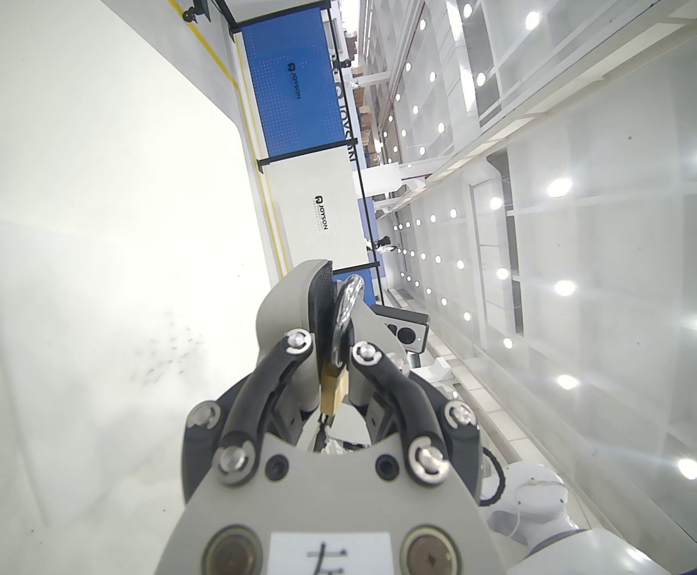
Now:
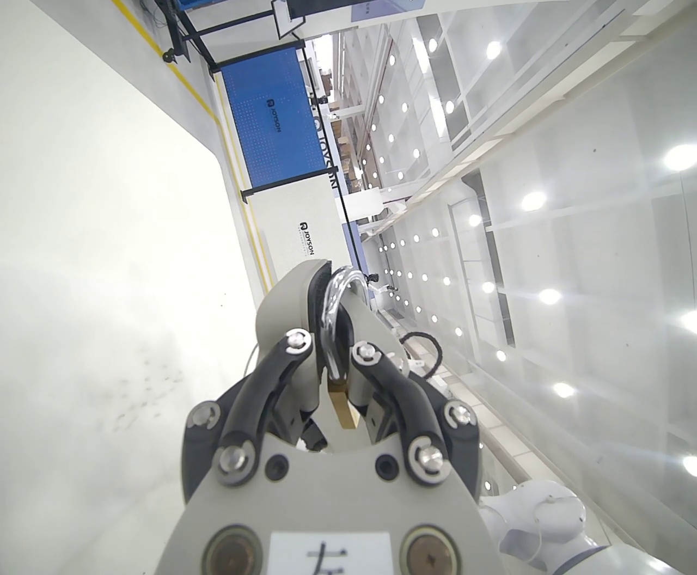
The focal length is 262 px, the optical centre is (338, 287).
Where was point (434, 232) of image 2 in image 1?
[452, 213]
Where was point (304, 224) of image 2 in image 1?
[319, 198]
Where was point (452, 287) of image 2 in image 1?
[465, 271]
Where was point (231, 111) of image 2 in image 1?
[250, 75]
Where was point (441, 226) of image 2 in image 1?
[460, 207]
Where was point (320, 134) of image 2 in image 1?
[341, 102]
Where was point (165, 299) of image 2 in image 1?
[188, 267]
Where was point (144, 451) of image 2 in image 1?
[168, 403]
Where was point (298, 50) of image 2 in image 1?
[323, 10]
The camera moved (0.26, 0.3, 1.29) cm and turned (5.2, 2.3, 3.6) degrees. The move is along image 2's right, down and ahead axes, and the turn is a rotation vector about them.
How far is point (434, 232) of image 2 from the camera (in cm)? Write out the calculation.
Same point in image 1: (452, 213)
Lens distortion: small
Corrected for the turn = (452, 213) rotated by (-5.2, -2.3, -3.6) degrees = (433, 233)
Disparity in x = 433 - 434 = -1 px, too small to triangulate
Depth ≈ 701.3 cm
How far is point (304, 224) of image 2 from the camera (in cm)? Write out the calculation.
Same point in image 1: (319, 198)
Lens distortion: small
Corrected for the turn = (319, 198) rotated by (-5.2, -2.3, -3.6) degrees = (304, 225)
Disparity in y = 225 - 224 = 1 px, too small to triangulate
Depth ≈ 308.5 cm
